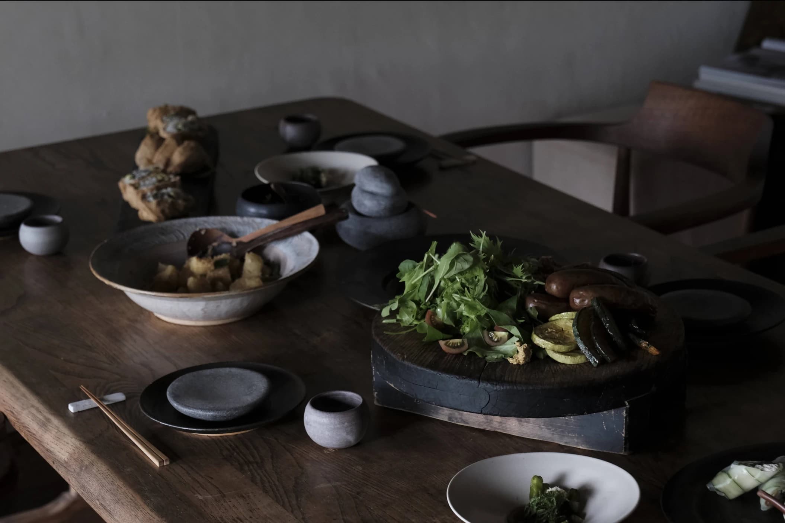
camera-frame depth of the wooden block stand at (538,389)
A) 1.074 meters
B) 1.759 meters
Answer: B
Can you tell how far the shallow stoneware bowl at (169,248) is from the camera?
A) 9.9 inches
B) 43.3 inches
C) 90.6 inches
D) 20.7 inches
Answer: C
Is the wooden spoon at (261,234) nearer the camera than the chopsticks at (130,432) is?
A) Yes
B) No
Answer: B
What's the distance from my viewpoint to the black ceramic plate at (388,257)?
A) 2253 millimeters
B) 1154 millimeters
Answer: A
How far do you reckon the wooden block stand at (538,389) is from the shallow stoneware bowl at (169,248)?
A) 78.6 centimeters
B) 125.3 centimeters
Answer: A
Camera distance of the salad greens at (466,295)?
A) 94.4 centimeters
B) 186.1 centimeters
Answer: B
